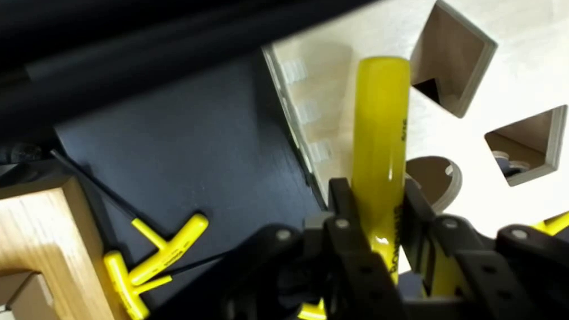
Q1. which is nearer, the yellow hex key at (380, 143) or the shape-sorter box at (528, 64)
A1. The yellow hex key is closer.

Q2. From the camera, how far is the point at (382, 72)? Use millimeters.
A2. It's roughly 141 millimeters from the lens.

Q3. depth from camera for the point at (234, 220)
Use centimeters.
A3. I'd estimate 33.8 centimeters.

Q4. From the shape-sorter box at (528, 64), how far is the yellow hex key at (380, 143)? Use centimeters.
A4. I'd say 9.0 centimeters.

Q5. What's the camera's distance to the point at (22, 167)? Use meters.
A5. Its depth is about 0.909 meters.

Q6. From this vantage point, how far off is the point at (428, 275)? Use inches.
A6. It's about 5.1 inches away.

